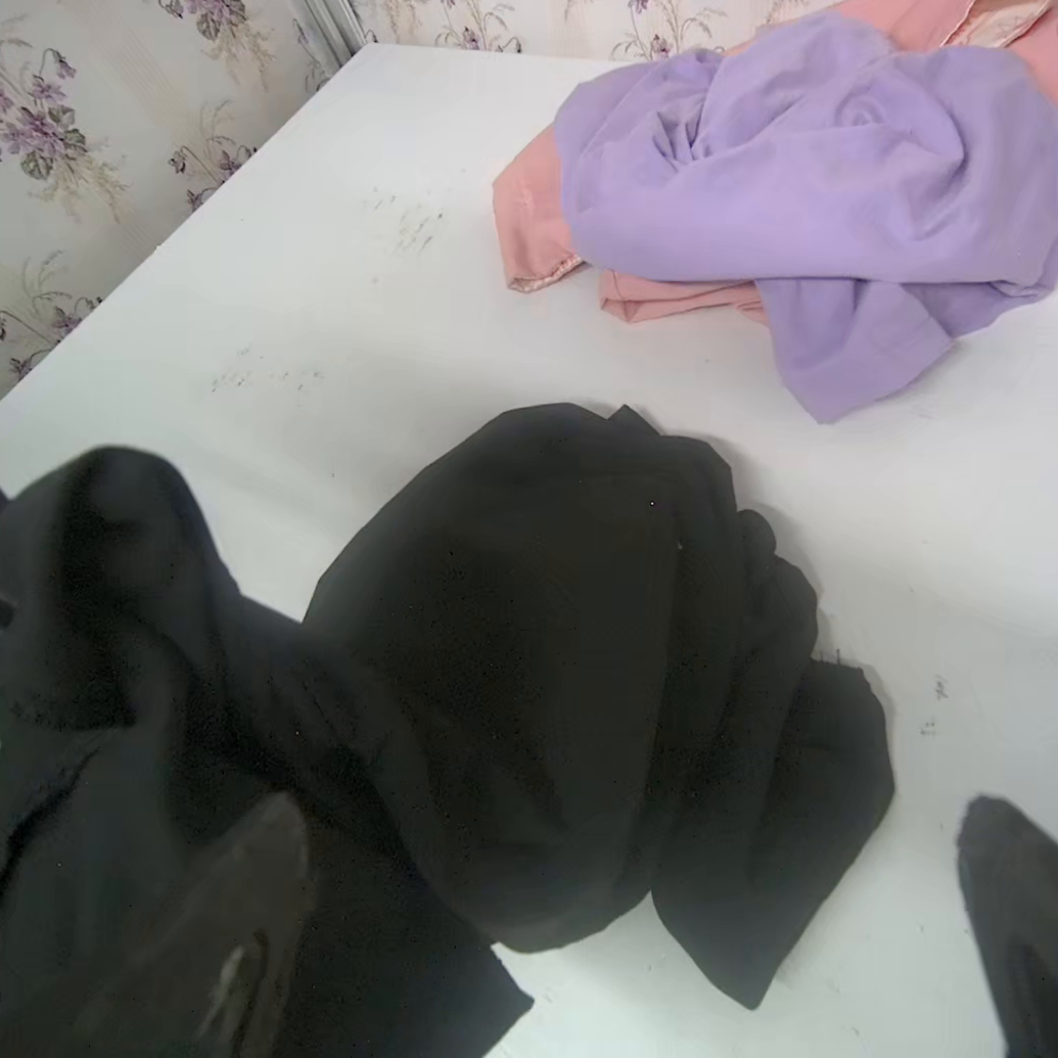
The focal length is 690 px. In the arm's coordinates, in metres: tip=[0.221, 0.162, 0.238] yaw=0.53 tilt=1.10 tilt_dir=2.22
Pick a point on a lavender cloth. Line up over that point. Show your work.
Lavender cloth: pixel (827, 166)
Where the gripper would land: (747, 914)
Gap right in the image ≈ 0.082 m
Gap up in the image ≈ 0.309 m
Image right, in the arm's axes = (cos(yaw), sin(yaw)) = (cos(0.53), sin(0.53)) = (0.863, 0.506)
Image up, in the arm's axes = (-sin(yaw), cos(yaw)) = (-0.506, 0.863)
Move = gap right × image right + gap up × image up = 0.082 × (0.863, 0.506) + 0.309 × (-0.506, 0.863) = (-0.086, 0.308) m
New position = tip + move = (0.221, 0.162) + (-0.086, 0.308) = (0.135, 0.470) m
Length of the move = √((-0.086)² + 0.308²) = 0.320 m
Lined up before moving (within 0.02 m)? 0.320 ≥ 0.02, so no
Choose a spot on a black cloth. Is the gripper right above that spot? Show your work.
Black cloth: pixel (567, 591)
Where the gripper would land: (747, 914)
Gap right in the image ≈ -0.058 m
Gap up in the image ≈ 0.103 m
Image right, in the arm's axes = (cos(yaw), sin(yaw)) = (cos(0.53), sin(0.53)) = (0.863, 0.506)
Image up, in the arm's axes = (-sin(yaw), cos(yaw)) = (-0.506, 0.863)
Move = gap right × image right + gap up × image up = -0.058 × (0.863, 0.506) + 0.103 × (-0.506, 0.863) = (-0.102, 0.060) m
New position = tip + move = (0.221, 0.162) + (-0.102, 0.060) = (0.119, 0.222) m
Length of the move = √((-0.102)² + 0.060²) = 0.118 m
Lined up (within 0.02 m)? 0.118 ≥ 0.02, so no
